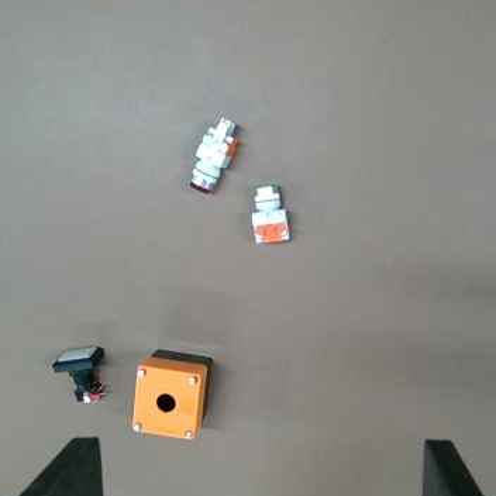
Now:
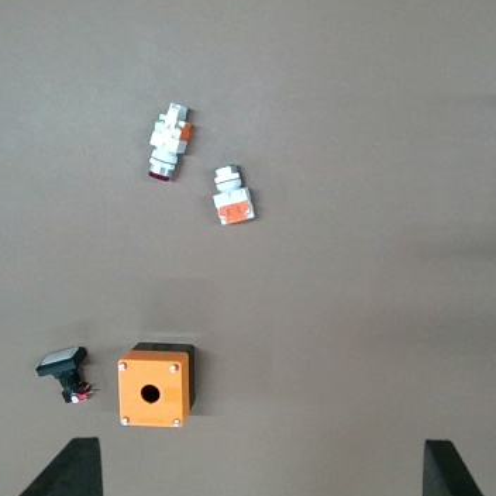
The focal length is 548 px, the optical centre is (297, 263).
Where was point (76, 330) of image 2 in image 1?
[97, 330]
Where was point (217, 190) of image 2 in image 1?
[256, 209]
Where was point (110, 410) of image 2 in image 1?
[121, 414]
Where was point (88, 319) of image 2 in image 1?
[109, 320]
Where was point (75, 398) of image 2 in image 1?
[87, 397]
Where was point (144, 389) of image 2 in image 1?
[160, 398]
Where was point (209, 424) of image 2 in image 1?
[219, 439]
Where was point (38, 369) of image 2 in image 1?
[54, 366]
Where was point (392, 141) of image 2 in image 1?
[433, 180]
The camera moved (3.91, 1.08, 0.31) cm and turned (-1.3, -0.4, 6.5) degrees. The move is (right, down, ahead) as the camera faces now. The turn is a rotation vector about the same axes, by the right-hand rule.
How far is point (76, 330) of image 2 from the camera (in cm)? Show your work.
Match in image 1: (97, 330)
Lens distortion: small
With the camera's turn undone = (97, 330) rotated by (1.3, 0.4, -6.5) degrees = (110, 339)
Parallax in x = 110 − 76 = 34 px
Pixels from centre = 110 − 297 = -187 px
Depth = (focal length × move right − pixels from centre × move ahead) / parallax = (548 × 3.91 − (-187) × 0.31) / 34 = (2142.68 − (-57.97)) / 34 = 2200.65 / 34 = 64.7 cm
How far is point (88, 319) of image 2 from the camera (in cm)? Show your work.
Match in image 1: (109, 320)
Lens distortion: small
With the camera's turn undone = (109, 320) rotated by (1.3, 0.4, -6.5) degrees = (121, 328)
Parallax in x = 121 − 88 = 33 px
Pixels from centre = 121 − 297 = -176 px
Depth = (focal length × move right − pixels from centre × move ahead) / parallax = (548 × 3.91 − (-176) × 0.31) / 33 = (2142.68 − (-54.56)) / 33 = 2197.24 / 33 = 66.6 cm
